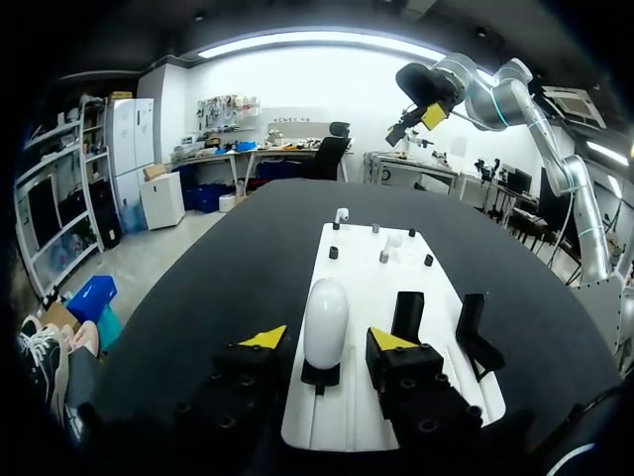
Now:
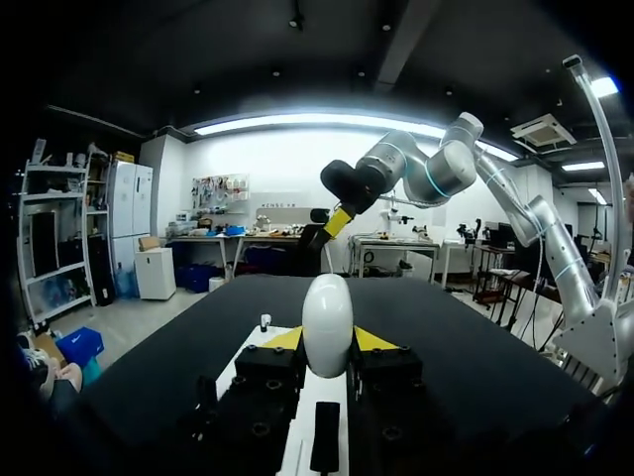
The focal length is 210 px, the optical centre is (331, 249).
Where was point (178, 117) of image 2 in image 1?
[179, 45]
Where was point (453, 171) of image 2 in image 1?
[519, 104]
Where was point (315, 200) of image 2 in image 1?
[332, 115]
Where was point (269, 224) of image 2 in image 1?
[282, 138]
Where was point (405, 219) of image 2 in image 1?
[425, 143]
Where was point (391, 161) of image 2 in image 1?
[462, 78]
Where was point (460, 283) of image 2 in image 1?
hidden
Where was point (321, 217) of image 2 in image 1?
[341, 131]
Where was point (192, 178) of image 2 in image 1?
[197, 101]
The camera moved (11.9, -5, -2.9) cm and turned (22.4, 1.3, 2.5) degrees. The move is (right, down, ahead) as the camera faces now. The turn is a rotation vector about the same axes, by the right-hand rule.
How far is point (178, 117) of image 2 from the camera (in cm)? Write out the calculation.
In image 1: (179, 45)
Lens distortion: too large to triangulate
Depth by eye ≈ 230.0 cm
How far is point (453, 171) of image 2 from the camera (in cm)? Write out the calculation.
In image 1: (519, 104)
Lens distortion: too large to triangulate
Depth by eye ≈ 33.9 cm
